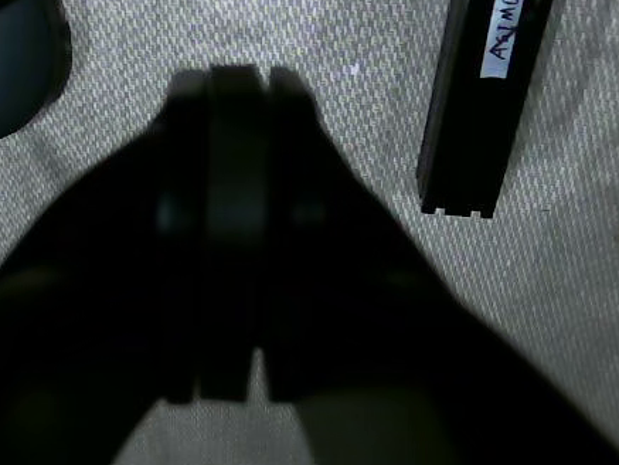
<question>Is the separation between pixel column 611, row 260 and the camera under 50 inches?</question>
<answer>Yes</answer>
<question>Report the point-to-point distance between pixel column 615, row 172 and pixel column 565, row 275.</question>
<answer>Around 3.9 inches</answer>
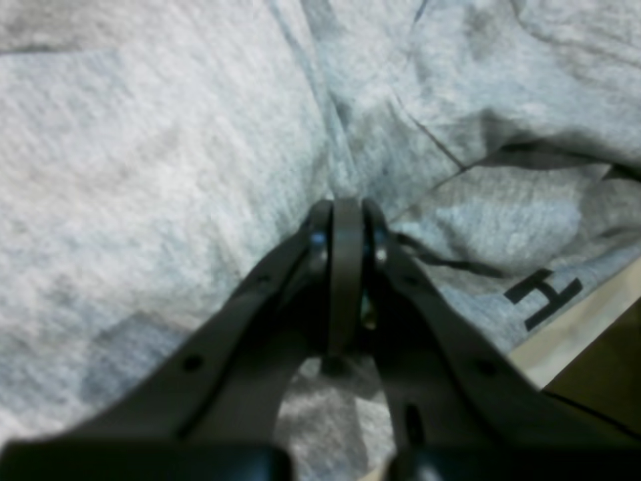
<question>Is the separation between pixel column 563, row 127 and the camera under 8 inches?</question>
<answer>Yes</answer>
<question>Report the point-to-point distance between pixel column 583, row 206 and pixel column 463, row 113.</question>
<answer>Around 3.0 inches</answer>
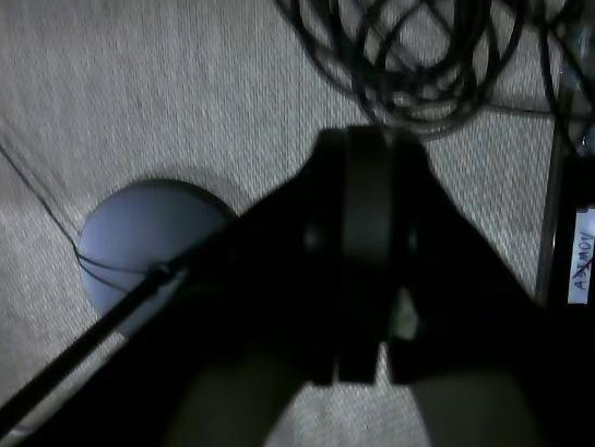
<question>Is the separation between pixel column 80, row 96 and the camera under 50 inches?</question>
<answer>Yes</answer>
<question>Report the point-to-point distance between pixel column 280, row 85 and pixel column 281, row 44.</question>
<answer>Around 1.5 inches</answer>
